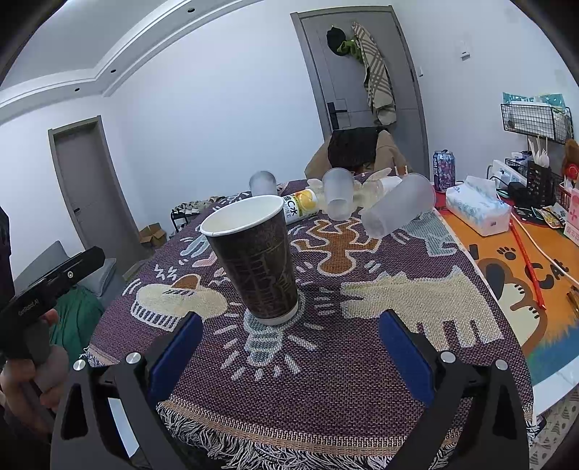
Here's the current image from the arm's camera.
Q1. What's the z-distance of the woven throw near <326, 362> from the camera?
[A] 410 millimeters
[B] 196 millimeters
[C] 94 millimeters
A1. B

Q2. What's the z-distance of the tissue box near <478, 209> from the camera?
[A] 1188 millimeters
[B] 291 millimeters
[C] 2398 millimeters
[D] 588 millimeters
A2. B

Q3. What's the z-distance of the cup near <253, 258> from the camera?
[A] 879 millimeters
[B] 535 millimeters
[C] 199 millimeters
[D] 326 millimeters
A3. C

Q4. What's the z-distance of the yellow label near <299, 207> from the camera?
[A] 1441 millimeters
[B] 475 millimeters
[C] 827 millimeters
A4. B

Q5. What's the z-distance of pixel <199, 139> from the camera?
[A] 1852 millimeters
[B] 3341 millimeters
A5. A

Q6. What's the z-distance of pixel <292, 410> from the camera?
[A] 91 millimeters
[B] 158 millimeters
A6. B

Q7. Tell me whether pixel <415, 169> is closer to the camera than pixel <161, 380>.
[A] No
[B] Yes
A7. A

